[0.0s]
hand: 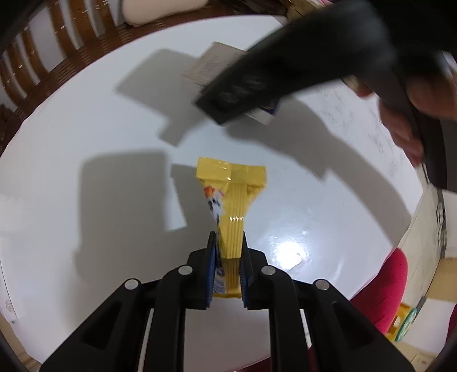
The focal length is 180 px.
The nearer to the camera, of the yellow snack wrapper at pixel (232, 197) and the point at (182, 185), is the yellow snack wrapper at pixel (232, 197).
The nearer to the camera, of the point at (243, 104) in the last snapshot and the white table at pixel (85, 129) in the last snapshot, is the point at (243, 104) in the last snapshot.
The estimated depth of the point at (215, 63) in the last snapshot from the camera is 130 millimeters.
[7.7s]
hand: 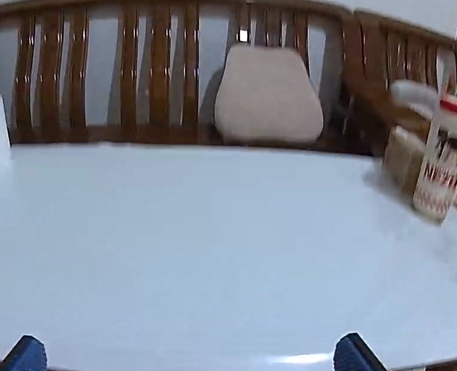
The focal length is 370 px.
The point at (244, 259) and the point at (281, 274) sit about 47 millimeters from each other.
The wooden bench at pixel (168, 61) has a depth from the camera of 1407 millimeters.
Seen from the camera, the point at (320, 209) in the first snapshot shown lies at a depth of 157 millimeters.
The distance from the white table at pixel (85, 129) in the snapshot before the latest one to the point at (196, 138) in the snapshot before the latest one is 141 millimeters.
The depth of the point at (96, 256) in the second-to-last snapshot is 128 millimeters.
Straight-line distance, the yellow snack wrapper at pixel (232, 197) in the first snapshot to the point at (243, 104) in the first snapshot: 48 millimeters.
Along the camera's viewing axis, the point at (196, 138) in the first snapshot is 156 millimeters out.
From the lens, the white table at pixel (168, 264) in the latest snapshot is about 397 millimeters away.
